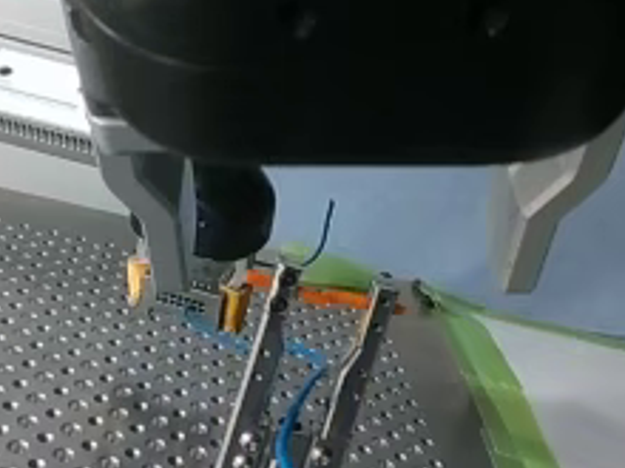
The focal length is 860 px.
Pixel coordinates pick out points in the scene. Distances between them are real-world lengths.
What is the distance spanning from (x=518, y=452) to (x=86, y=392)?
0.248 m

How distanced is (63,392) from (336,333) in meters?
0.210

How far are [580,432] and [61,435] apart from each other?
0.332 metres

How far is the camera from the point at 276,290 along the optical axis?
207 millimetres

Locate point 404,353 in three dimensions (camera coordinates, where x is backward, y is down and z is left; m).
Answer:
(-0.587, 0.081, -0.062)

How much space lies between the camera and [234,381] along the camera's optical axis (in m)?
0.485

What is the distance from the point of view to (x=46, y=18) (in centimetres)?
110.7

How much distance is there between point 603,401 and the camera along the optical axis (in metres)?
0.616

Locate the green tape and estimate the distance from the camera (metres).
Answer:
(504, 426), 0.527 metres

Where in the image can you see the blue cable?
[282,449]

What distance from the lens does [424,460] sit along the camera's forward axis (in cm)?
46.6

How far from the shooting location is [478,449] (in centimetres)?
49.4

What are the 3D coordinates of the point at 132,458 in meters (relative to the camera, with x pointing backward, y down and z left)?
(-0.394, 0.103, 0.083)

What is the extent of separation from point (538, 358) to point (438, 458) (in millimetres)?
212

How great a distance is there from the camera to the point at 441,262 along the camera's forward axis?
0.794 meters

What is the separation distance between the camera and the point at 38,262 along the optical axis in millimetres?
557

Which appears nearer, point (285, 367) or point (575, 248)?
point (285, 367)

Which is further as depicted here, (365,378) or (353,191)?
(353,191)
